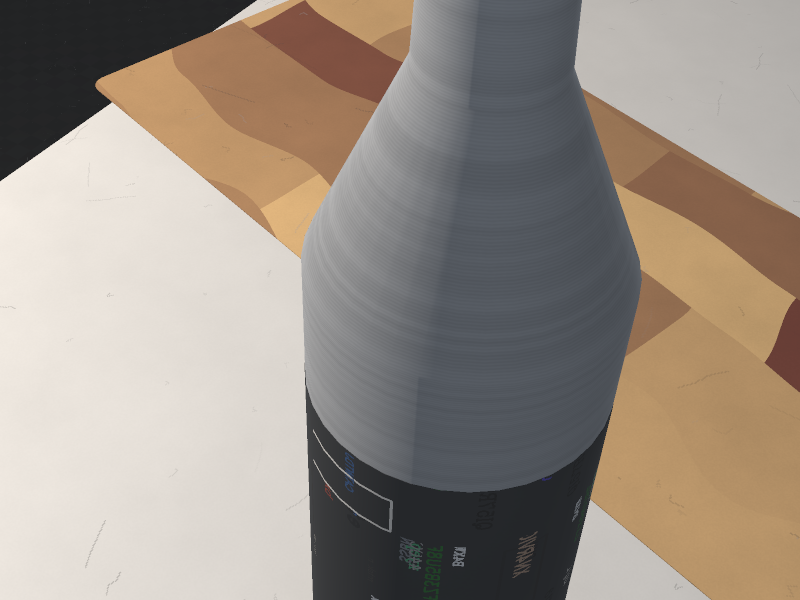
how far away is pixel (x=318, y=571) from the camera in this shot
Reply in plain English.
=> Somewhere near 32.6 cm.
Is pixel (x=462, y=493) nearer the camera than pixel (x=603, y=461), or is it the reverse? Reply in plain English.
=> Going with pixel (x=462, y=493).
Estimate the true distance between pixel (x=374, y=511) and pixel (x=603, y=461). Reply in plain English.
=> Straight line: 20.0 cm.
distance from pixel (x=333, y=29) to pixel (x=318, y=571)? Reply in plain English.
=> I get 41.6 cm.
Camera distance of pixel (x=333, y=29)? Reply in plain English.
=> About 67.2 cm.
